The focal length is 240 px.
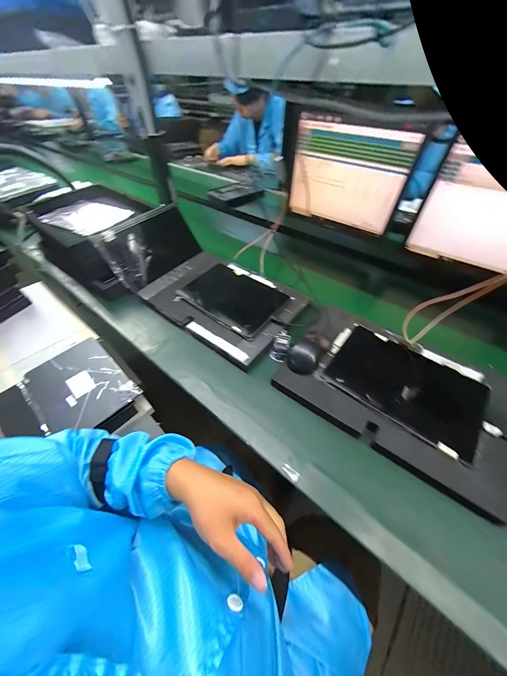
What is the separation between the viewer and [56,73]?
682 mm

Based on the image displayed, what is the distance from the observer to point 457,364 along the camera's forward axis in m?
0.47

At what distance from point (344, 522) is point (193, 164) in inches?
72.17

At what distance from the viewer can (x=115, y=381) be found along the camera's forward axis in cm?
54.3

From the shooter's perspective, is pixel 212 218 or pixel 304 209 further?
pixel 212 218

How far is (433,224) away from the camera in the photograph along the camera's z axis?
2.023 ft

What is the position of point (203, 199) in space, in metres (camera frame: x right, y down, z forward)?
(-0.218, -0.610, 1.048)

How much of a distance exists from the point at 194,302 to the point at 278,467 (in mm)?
414

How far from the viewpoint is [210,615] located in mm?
260

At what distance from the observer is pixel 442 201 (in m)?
0.58

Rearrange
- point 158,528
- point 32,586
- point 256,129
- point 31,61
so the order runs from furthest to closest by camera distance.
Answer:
point 256,129 → point 31,61 → point 158,528 → point 32,586

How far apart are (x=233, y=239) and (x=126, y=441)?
0.87 meters

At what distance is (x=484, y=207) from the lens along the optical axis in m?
0.55

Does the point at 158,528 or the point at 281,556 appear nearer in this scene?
the point at 281,556

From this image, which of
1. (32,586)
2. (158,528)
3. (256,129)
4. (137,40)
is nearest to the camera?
(32,586)

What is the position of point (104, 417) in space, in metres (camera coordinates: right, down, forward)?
(-0.307, 0.163, 0.490)

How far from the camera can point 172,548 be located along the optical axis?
1.025 feet

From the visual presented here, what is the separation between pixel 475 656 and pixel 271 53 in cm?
134.2

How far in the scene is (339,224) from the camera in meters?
0.80

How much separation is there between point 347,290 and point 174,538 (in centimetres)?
68.6

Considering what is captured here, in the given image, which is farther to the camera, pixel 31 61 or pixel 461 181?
pixel 31 61

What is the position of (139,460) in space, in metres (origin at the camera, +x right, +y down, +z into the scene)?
(-0.148, 0.159, 0.308)

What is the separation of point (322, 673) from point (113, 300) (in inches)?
32.02
